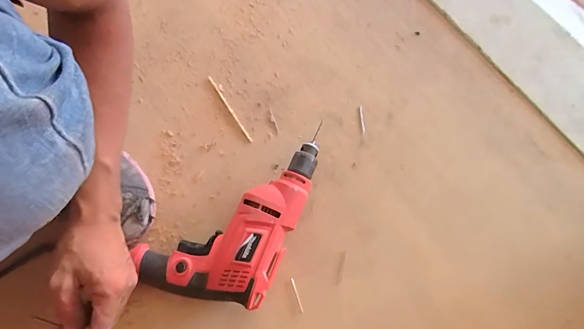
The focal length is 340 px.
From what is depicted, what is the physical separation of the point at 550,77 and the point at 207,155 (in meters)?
0.533

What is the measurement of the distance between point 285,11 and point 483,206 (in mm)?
426

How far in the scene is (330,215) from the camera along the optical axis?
46.4 centimetres

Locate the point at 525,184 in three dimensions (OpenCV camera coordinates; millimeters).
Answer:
(325, 27, 471)

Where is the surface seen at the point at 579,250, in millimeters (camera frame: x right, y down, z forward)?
(382, 114, 450)

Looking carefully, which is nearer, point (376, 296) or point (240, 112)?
point (376, 296)

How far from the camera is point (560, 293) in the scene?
1.420 ft

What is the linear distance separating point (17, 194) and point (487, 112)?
21.53 inches

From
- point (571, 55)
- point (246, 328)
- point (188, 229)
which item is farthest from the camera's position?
point (571, 55)

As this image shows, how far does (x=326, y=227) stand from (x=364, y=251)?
59 millimetres

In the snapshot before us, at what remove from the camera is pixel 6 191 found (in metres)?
0.121

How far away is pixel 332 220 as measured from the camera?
1.516 ft

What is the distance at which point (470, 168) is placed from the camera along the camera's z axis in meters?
0.474

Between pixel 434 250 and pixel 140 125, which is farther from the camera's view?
pixel 140 125

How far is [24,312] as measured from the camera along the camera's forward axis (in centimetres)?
42.4

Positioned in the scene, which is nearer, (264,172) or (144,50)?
(264,172)

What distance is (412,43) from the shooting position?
544 mm

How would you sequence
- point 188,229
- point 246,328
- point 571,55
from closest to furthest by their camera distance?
point 246,328
point 188,229
point 571,55

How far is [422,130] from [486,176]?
0.108 m

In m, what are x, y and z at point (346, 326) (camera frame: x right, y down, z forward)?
(0.067, 0.199, 0.415)

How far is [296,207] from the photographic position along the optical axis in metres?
0.409

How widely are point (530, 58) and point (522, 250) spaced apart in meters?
0.300

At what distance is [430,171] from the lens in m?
0.477
